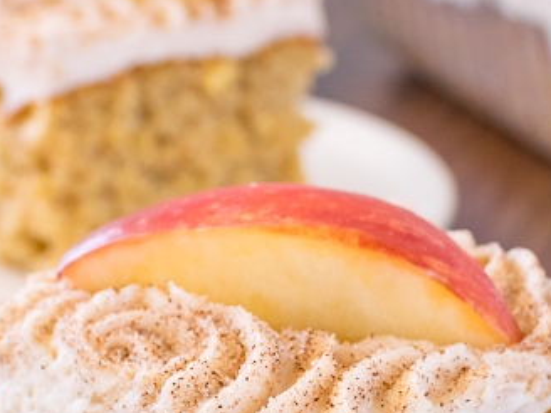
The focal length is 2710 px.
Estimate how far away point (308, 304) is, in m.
0.38
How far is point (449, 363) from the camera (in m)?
0.36
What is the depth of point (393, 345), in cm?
37.1
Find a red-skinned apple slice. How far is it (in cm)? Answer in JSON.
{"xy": [304, 262], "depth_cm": 37.6}
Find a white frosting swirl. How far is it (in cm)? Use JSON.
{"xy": [274, 385], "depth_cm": 36.2}
